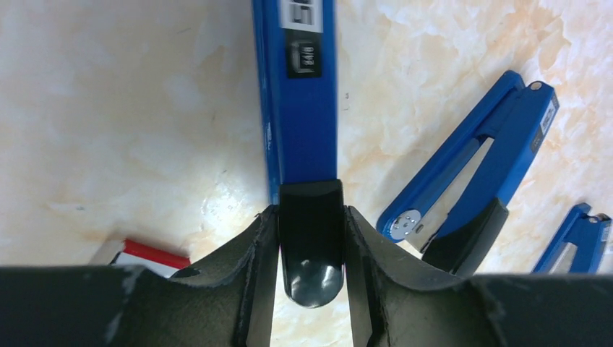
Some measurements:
Q1. Give the horizontal offset in the image from the fingertips to the blue stapler at (x=509, y=118). Give it in inches. Just the number. Use signs: + is right.
A1. 5.2

Q2. Tell me the distance between the camera and the blue stapler at (x=509, y=118). Give it in inches. Just the number.
A2. 8.1

